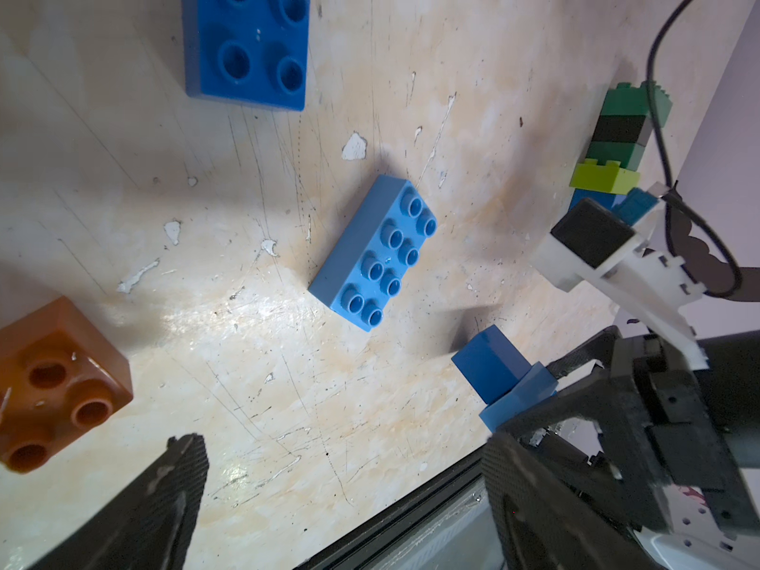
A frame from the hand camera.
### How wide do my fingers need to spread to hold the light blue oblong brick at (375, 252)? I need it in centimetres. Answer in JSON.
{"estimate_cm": 3.6}

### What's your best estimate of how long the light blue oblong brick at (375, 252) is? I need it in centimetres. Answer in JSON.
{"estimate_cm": 6.1}

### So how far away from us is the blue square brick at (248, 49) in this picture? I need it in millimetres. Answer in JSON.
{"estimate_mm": 83}

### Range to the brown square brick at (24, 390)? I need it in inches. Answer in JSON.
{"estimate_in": 3.3}

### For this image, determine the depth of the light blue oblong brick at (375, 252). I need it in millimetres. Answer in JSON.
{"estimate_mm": 141}

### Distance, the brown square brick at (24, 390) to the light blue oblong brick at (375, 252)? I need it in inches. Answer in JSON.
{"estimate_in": 4.7}

